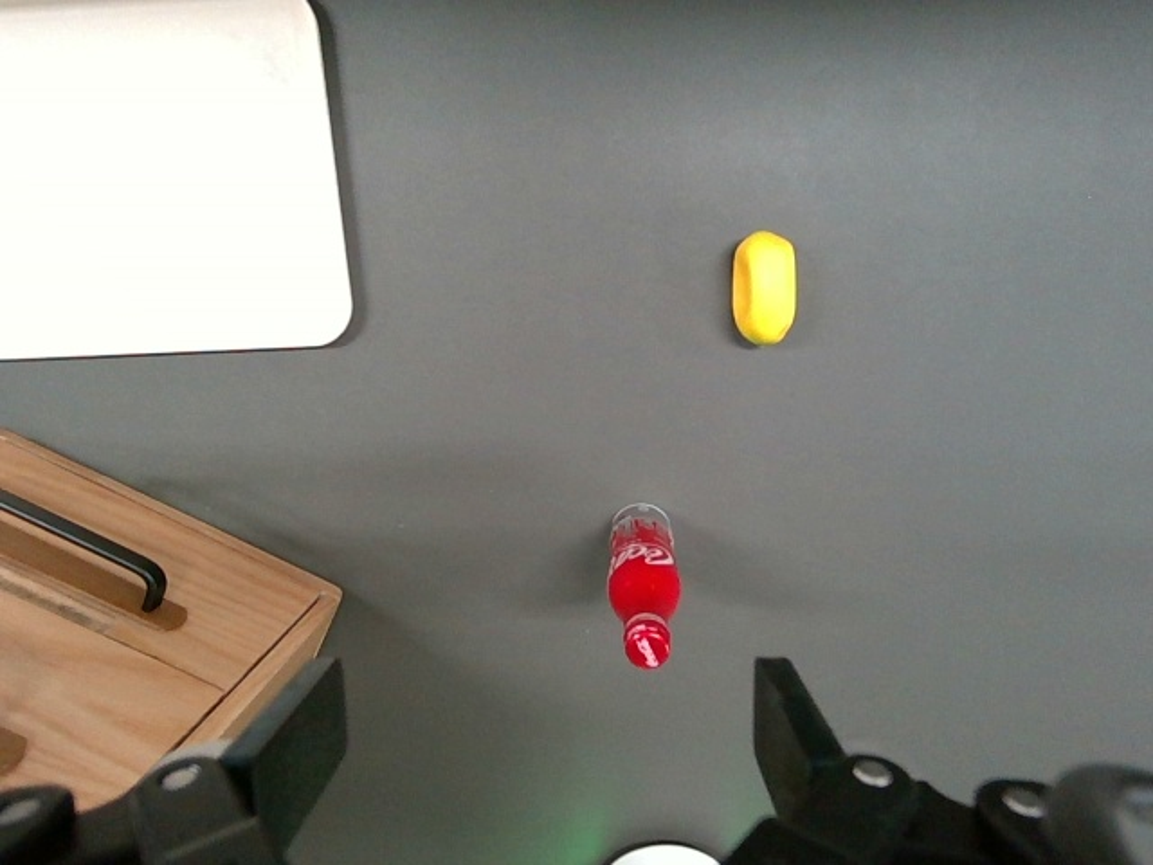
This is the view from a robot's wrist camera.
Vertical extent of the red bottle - 7 in.
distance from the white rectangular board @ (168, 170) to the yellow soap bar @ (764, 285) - 18 in.
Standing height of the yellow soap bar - 2 in.
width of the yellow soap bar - 2 in.
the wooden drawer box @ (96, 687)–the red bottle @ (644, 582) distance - 13 in.
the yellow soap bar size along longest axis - 3 in.
